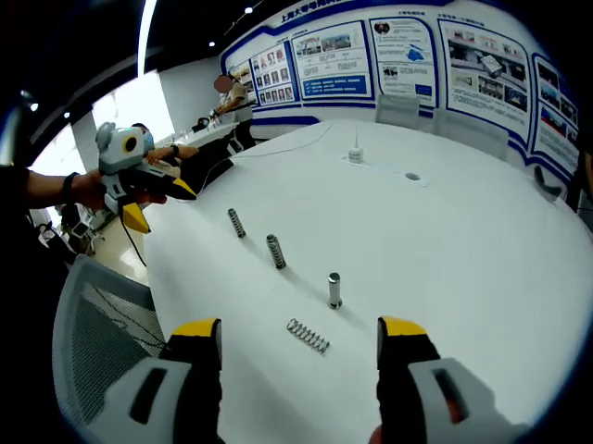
How much further from the lens than point (343, 188) is point (421, 104), in cm? A rough figure will do. Answer in a sentence.
How much farther point (421, 104) is than point (343, 188) from the camera: 98 cm.
Of point (435, 201) and point (370, 308), which lies nearer to the camera? Answer in a sentence.
Looking at point (435, 201) and point (370, 308), what sits nearer the lens is point (370, 308).
Would you say point (448, 249) sits under 10 cm away from the camera?
Nope
What's the depth to point (288, 165), in cm? A rough figure will do. Answer in a sentence.
From the lens, point (288, 165) is about 57 cm away.
depth from camera for point (439, 160)
(in cm) A rough figure will do. Answer in a sentence.
Seen from the camera, point (439, 160) lies at a depth of 49 cm.
Between point (343, 188) and point (435, 201), what's the distance, in cm? A rough figure will do. Answer in a sentence.
A string stretched from point (343, 188) to point (435, 201) would measure 21 cm.
Could you tell me how far apart point (448, 249) and point (370, 308) really are, in cm? A rough figure will do. Answer in a sentence.
The vector from point (448, 249) to point (370, 308) has a length of 17 cm.
how far apart point (439, 160) and point (421, 104)
(in cm) A rough figure will do. Answer in a sentence.
The Euclidean distance from point (439, 160) to point (421, 104) measures 160 cm.
